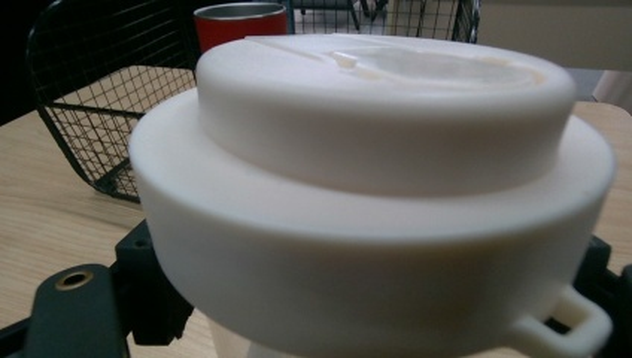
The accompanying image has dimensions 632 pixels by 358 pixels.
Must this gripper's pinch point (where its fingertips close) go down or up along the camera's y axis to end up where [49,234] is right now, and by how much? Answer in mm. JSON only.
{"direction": "down", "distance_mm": 43}

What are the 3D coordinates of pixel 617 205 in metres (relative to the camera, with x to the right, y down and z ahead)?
(0.266, 0.023, 0.283)

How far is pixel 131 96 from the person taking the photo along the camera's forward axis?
1.700ft

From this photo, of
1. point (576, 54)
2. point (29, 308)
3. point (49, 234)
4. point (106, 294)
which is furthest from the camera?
point (576, 54)

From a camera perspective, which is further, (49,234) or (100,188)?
(100,188)

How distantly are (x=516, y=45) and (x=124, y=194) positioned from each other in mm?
1585

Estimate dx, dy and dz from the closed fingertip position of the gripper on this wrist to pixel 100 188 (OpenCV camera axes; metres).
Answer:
(-0.221, 0.003, 0.205)

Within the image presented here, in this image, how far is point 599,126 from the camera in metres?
0.385

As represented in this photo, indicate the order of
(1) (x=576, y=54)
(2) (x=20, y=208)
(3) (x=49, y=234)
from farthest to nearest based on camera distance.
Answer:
1. (1) (x=576, y=54)
2. (2) (x=20, y=208)
3. (3) (x=49, y=234)

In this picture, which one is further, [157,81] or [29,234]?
[157,81]

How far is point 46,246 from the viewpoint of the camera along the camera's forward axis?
0.272 meters

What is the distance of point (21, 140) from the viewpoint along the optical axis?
0.415 meters

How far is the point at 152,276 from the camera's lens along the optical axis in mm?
78

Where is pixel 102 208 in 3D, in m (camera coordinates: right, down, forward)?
(-0.203, 0.028, 0.307)

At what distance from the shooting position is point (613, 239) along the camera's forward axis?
0.254 m

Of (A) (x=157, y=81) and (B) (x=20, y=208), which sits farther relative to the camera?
(A) (x=157, y=81)

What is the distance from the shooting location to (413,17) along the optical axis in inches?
55.29

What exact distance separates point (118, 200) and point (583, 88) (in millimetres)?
2450

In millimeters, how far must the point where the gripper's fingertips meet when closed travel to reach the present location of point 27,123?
545

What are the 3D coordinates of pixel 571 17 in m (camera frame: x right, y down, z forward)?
(0.997, -0.628, 1.253)

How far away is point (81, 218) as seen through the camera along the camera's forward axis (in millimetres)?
297

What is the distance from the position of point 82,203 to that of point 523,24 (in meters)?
1.606

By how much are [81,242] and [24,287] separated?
4.6cm

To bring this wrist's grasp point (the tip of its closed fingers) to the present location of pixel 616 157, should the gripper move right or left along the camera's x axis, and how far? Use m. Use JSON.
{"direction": "right", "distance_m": 0.305}

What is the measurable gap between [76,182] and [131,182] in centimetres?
6.4

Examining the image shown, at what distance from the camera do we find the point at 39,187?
1.106 feet

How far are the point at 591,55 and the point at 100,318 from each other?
1793mm
